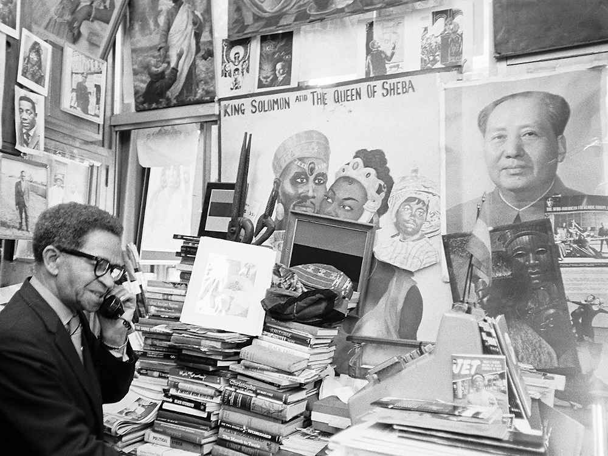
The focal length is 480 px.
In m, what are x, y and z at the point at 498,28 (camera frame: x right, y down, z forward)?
(0.84, -0.86, 2.09)

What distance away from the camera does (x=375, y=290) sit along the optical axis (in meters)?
2.20

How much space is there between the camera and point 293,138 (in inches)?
94.7

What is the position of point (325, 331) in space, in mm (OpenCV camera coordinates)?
(85, 408, 1903)

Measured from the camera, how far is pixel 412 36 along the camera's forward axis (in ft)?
7.33

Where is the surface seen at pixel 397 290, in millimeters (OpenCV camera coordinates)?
(421, 282, 2166)

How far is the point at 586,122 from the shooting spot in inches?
75.2

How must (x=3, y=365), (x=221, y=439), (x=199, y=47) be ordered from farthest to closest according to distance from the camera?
(x=199, y=47), (x=221, y=439), (x=3, y=365)

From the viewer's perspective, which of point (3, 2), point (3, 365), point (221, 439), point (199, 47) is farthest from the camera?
point (199, 47)

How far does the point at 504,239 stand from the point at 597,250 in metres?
0.33

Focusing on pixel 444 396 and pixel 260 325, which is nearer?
pixel 444 396

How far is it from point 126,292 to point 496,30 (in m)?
1.87

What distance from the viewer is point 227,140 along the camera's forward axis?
101 inches

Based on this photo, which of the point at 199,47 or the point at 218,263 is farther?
the point at 199,47

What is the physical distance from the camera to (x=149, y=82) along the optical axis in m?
2.83

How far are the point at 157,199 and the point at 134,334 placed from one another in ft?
3.35

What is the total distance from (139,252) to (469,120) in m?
1.96

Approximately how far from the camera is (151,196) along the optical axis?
9.59 feet

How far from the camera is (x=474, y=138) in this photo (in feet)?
6.84

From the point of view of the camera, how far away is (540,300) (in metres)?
1.92

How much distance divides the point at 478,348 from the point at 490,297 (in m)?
0.79

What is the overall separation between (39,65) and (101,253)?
1.54 meters

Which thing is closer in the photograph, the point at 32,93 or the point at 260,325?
the point at 260,325
